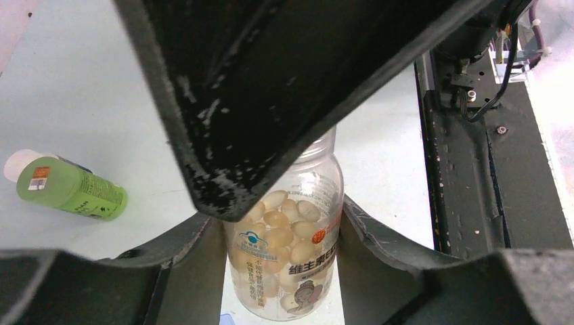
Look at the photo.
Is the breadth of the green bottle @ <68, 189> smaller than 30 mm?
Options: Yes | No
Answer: No
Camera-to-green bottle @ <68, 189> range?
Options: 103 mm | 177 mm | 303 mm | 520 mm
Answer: 303 mm
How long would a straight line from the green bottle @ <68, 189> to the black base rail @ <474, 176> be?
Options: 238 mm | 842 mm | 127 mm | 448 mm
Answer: 448 mm
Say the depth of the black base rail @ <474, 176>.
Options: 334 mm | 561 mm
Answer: 334 mm
